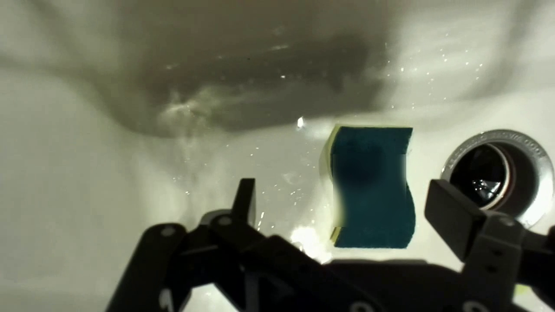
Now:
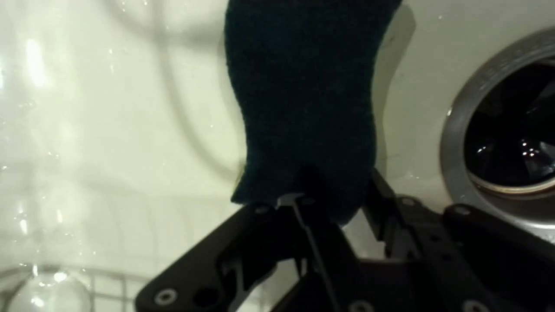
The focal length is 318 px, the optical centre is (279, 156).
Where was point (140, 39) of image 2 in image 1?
[268, 181]
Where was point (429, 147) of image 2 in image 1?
hidden
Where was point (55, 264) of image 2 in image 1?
out of view
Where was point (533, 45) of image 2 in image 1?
[468, 144]
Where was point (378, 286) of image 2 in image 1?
on the gripper
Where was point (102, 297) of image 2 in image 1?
out of view
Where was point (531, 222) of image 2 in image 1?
hidden
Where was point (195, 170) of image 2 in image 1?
[309, 247]
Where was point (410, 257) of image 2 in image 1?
on the gripper
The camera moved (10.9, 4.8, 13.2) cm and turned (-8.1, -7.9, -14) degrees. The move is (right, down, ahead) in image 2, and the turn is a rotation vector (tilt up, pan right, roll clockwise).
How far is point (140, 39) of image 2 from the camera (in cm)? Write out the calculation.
In image 1: (268, 181)
Lens distortion: small
Corrected for the turn = (268, 181) rotated by (8.1, 7.9, 14) degrees = (311, 138)
Parallax in x = 311 − 140 = 171 px
Pixels from centre = 311 − 279 = 32 px
Depth = (focal length × move right − pixels from centre × move ahead) / parallax = (318 × 10.9 − 32 × 13.2) / 171 = (3466.2 − 422.4) / 171 = 3043.8 / 171 = 17.8 cm
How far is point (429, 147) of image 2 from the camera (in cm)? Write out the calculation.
In image 1: hidden, so can't triangulate
Depth by eye ≈ 16.8 cm
